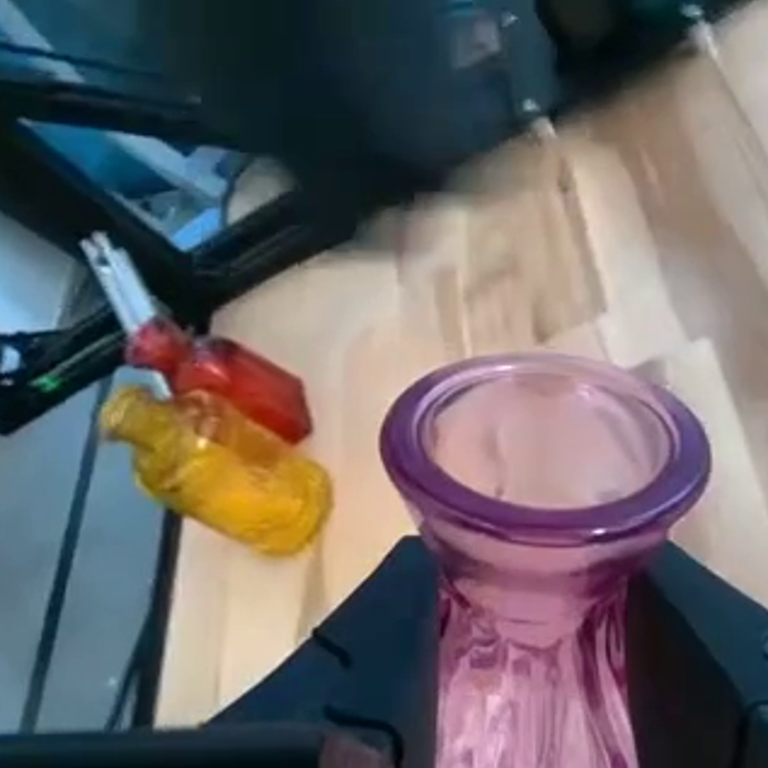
Operator: The yellow vase at pixel (216, 466) — how wide is it in reality? No need to be exact.
Robot: 60 mm
Operator: How long does the yellow vase at pixel (216, 466) measure from end to end? No need to be exact.
Robot: 133 mm
Operator: which of the yellow vase at pixel (216, 466) and the tall pink vase at pixel (543, 454) does the camera see from farther away
Robot: the yellow vase
